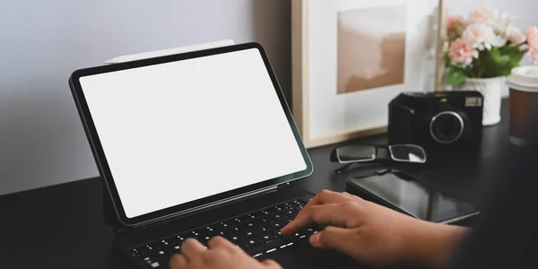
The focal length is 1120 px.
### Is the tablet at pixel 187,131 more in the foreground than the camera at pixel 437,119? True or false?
true

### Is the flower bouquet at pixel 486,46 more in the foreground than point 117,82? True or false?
false

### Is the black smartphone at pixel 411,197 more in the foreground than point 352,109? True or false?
true

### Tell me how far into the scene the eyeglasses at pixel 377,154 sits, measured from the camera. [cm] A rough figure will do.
140 cm

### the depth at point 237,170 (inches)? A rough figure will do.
49 in

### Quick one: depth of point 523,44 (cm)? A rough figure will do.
153 cm

